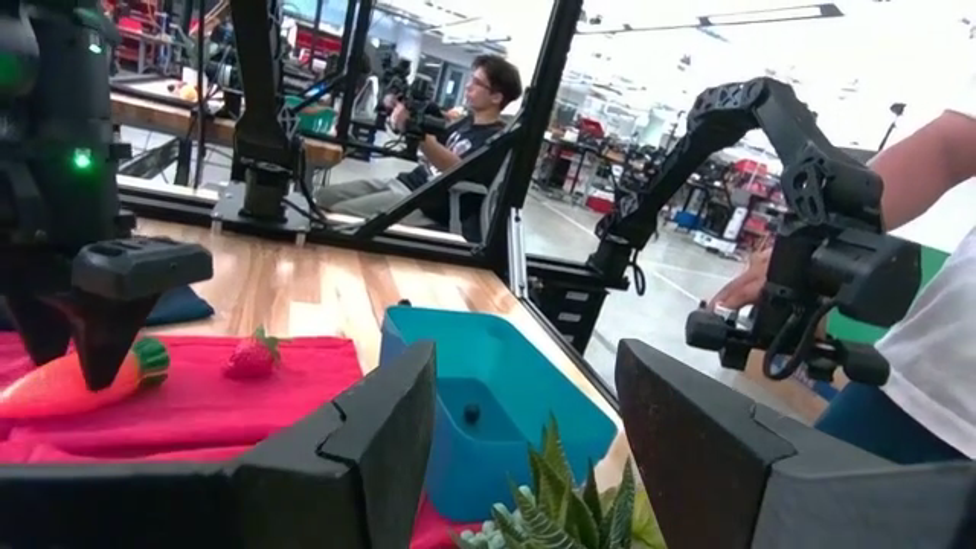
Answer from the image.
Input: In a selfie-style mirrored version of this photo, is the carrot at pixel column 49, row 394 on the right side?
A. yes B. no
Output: A
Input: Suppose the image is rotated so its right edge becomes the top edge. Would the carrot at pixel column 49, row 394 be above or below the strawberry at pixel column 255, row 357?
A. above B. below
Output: B
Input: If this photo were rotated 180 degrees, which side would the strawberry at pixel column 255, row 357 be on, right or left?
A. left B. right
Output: B
